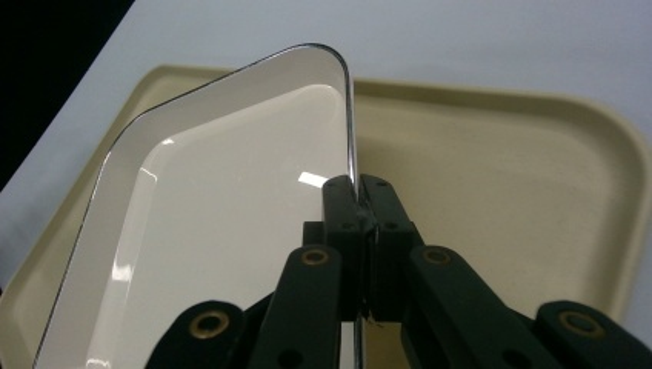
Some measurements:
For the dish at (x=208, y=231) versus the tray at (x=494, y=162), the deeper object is the dish.
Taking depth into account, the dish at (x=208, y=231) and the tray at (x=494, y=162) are 6 inches apart.
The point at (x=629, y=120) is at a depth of 5 inches.
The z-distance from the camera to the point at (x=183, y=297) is 7 inches.
